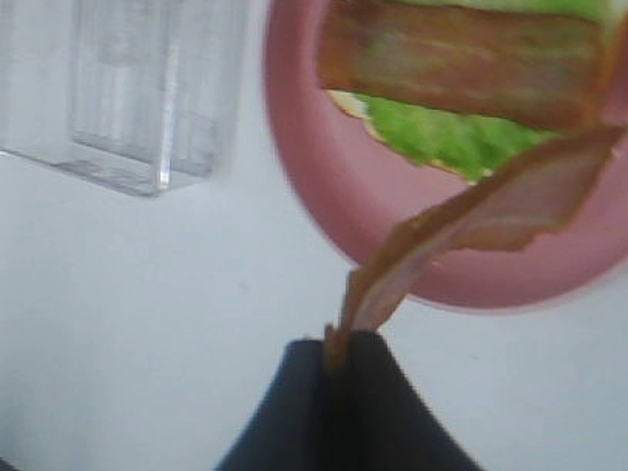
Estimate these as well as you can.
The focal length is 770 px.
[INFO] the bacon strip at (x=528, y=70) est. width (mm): 43
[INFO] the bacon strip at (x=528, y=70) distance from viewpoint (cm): 31.1
